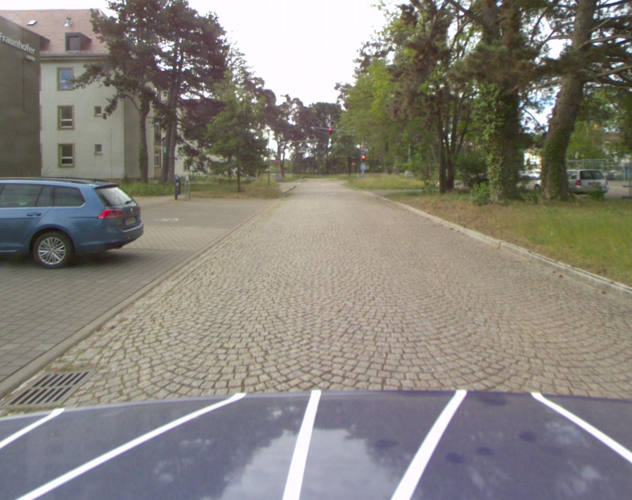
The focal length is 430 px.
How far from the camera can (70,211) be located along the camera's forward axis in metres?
7.12

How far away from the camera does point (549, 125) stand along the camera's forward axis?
16.7 m

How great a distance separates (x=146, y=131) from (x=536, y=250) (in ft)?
111

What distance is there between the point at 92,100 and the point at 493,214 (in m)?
37.2

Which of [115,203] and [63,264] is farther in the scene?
[115,203]

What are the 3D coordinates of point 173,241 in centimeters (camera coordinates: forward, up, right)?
(1087, 26, -355)

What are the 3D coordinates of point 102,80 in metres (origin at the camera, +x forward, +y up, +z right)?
(36.56, 15.19, -19.22)

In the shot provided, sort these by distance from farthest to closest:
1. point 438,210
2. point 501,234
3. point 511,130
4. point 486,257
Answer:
point 438,210 > point 511,130 > point 501,234 > point 486,257

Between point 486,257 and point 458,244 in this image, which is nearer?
point 486,257

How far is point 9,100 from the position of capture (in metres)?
23.2

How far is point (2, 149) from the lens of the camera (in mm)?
23070

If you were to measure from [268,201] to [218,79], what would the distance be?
17918 mm

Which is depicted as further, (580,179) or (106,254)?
(580,179)

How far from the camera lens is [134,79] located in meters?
29.1

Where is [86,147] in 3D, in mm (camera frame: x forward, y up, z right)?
(37750, 9259, -20660)

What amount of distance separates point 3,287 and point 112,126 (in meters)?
35.5

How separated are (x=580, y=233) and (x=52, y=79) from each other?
4368cm

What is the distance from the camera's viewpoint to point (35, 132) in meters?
25.7

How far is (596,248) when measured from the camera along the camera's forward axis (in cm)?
747

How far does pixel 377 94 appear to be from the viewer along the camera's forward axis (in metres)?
21.8

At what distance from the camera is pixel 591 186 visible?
65.1 feet

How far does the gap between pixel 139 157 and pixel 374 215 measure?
32154 millimetres

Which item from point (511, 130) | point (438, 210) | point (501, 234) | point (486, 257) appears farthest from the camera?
point (438, 210)
